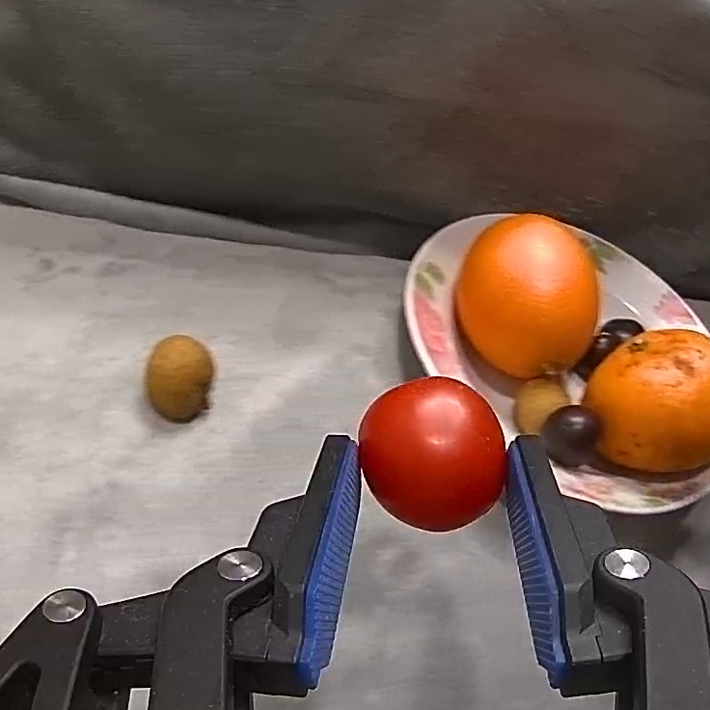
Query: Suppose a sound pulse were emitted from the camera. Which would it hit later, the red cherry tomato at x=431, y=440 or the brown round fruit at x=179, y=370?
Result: The brown round fruit
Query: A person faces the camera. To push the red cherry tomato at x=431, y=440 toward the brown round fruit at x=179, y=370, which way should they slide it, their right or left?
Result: Right
